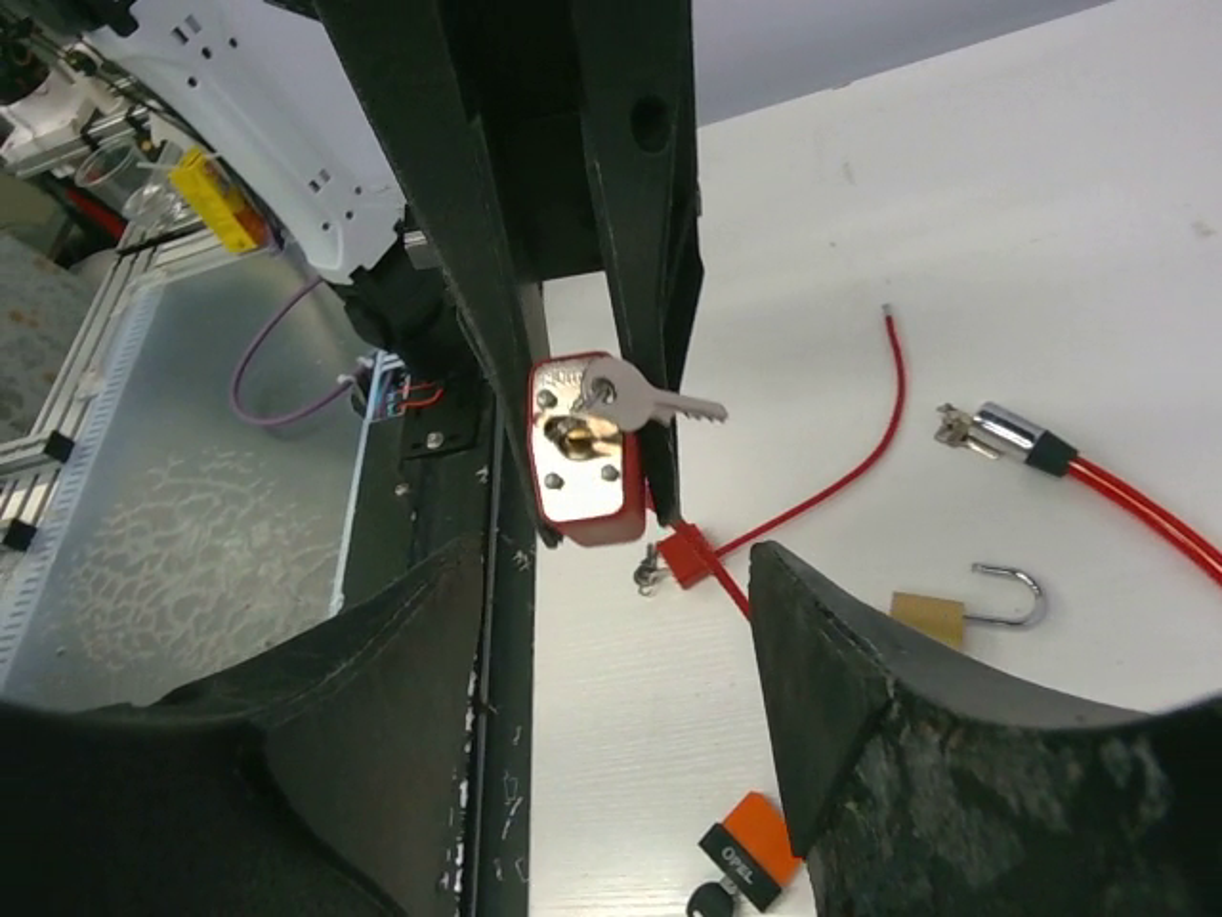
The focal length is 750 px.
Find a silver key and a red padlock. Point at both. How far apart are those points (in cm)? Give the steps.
Silver key: at (617, 392), depth ≈ 14.0 cm
Red padlock: at (583, 459), depth ≈ 13.9 cm
Difference in the image plane ≈ 1.4 cm
Depth difference = 14.0 - 13.9 = 0.1 cm
Straight-line distance = √(difference in the image plane² + depth difference²) = √(1.4² + 0.1²) = 1.4 cm
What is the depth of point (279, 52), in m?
0.46
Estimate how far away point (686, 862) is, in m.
0.41
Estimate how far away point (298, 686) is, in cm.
7.7
